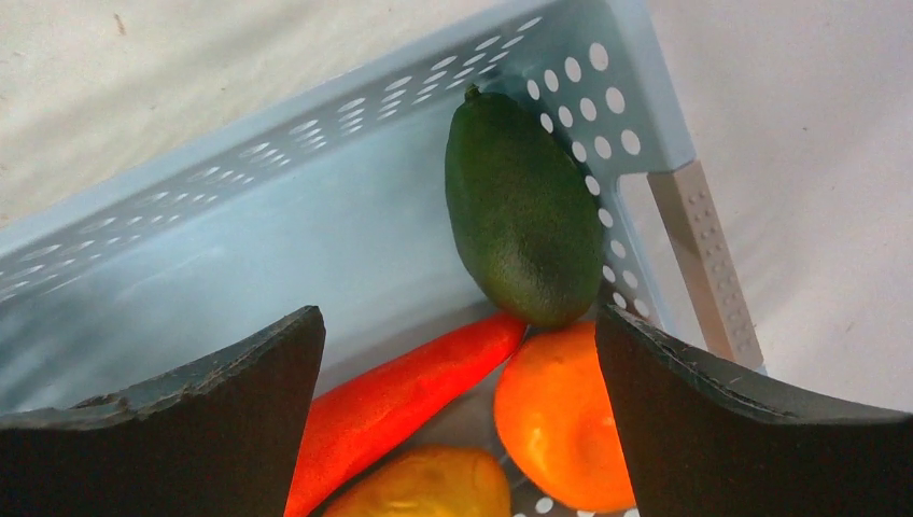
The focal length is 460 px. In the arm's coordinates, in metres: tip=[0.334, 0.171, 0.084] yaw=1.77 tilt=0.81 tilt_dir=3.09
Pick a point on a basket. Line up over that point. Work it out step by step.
Basket: at (215, 215)
Spot straight below the gripper: (423, 282)
Gap right in the picture ≈ -0.087 m
Gap up in the picture ≈ 0.031 m
Picture right, in the arm's axes = (cos(yaw), sin(yaw)) = (cos(1.77), sin(1.77)) = (-0.198, 0.980)
Picture up, in the arm's axes = (-sin(yaw), cos(yaw)) = (-0.980, -0.198)
Move = gap right * picture right + gap up * picture up = -0.087 * (-0.198, 0.980) + 0.031 * (-0.980, -0.198) = (-0.013, -0.091) m
Goal = tip + move = (0.334, 0.171) + (-0.013, -0.091) = (0.321, 0.080) m
Distance to move = sqrt((-0.013)^2 + (-0.091)^2) = 0.092 m
Lined up to begin with (within 0.02 m)? 0.092 >= 0.02, so no
